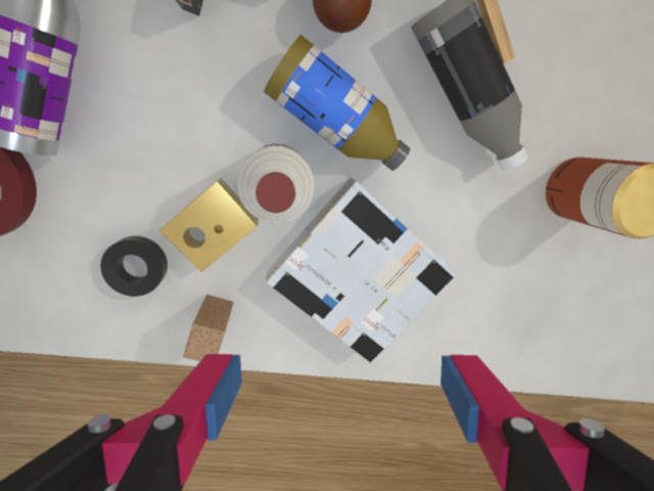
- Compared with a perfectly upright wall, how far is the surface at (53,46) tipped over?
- ~38 degrees
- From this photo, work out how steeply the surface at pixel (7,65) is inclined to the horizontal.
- ~2 degrees
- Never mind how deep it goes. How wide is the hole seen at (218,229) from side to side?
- ~0.010 m
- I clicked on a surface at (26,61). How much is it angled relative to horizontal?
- ~21 degrees
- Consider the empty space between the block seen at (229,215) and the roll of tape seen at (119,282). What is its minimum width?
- ~0.024 m
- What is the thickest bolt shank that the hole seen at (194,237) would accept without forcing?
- ~0.023 m
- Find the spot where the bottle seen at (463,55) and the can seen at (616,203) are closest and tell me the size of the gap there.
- ~0.056 m
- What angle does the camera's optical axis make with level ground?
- ~73 degrees
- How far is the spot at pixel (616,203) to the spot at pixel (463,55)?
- ~0.202 m
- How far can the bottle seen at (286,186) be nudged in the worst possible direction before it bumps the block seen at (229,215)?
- ~0.017 m
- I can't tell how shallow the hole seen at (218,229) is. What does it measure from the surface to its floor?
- ~0.015 m
